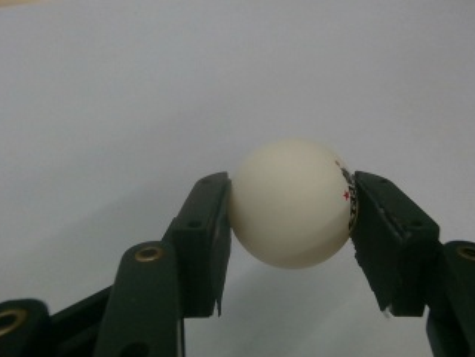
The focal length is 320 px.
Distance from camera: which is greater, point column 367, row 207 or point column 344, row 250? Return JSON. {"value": "point column 344, row 250"}
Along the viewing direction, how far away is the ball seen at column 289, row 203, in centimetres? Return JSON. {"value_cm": 7.1}
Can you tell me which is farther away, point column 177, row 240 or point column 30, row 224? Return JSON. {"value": "point column 30, row 224"}
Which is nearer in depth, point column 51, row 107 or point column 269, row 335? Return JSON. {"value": "point column 269, row 335"}
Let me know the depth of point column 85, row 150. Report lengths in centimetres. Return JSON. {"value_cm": 19.1}
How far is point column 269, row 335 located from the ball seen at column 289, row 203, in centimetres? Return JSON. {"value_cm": 10.2}
